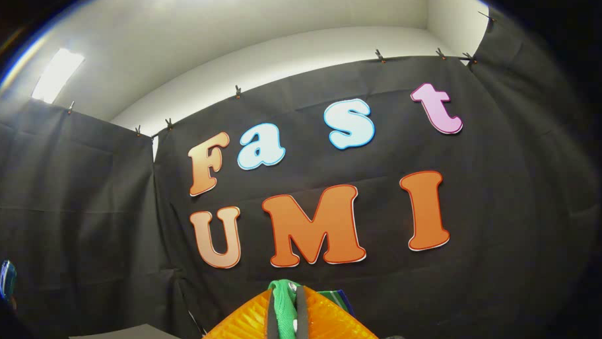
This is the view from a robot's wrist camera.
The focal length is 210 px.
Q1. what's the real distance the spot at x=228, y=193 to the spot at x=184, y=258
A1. 51.2 cm.

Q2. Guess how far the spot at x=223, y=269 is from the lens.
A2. 84.1 cm.

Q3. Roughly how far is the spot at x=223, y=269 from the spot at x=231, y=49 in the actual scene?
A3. 222.8 cm.

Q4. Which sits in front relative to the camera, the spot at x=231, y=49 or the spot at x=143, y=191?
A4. The spot at x=143, y=191.

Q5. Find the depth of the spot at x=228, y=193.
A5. 94.2 cm.

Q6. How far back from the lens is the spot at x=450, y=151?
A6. 69.6 cm.

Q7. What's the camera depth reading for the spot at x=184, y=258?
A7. 92.9 cm.

